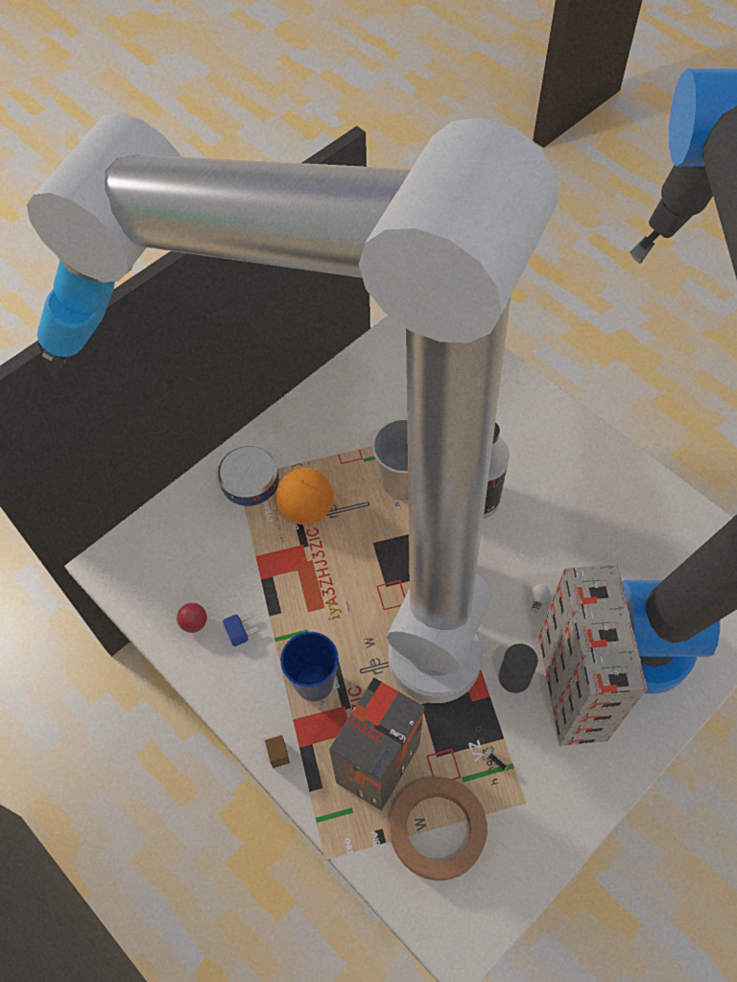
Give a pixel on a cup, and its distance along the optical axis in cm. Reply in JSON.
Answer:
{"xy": [310, 665], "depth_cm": 124.6}

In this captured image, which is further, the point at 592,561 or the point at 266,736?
the point at 592,561

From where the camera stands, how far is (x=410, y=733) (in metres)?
1.06

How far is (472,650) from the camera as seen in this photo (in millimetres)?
1223

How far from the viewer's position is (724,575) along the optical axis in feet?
2.88

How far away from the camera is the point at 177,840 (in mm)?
1758

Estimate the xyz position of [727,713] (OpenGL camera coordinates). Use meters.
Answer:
(0.697, -0.433, -1.856)

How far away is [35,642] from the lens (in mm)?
1953

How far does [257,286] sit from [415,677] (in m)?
0.66

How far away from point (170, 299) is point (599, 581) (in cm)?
71.7

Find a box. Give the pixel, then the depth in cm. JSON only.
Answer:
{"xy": [590, 655], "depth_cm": 103.2}

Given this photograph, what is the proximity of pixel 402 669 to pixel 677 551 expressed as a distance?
1.399 feet

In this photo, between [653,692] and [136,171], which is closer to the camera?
[136,171]

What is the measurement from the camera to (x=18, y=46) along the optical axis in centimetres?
290.3

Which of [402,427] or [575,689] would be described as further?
[402,427]

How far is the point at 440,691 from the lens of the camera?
1197 mm

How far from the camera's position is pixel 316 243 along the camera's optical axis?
631 mm

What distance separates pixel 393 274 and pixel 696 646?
729mm

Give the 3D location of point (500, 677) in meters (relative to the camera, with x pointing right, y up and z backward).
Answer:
(0.169, -0.239, -1.225)
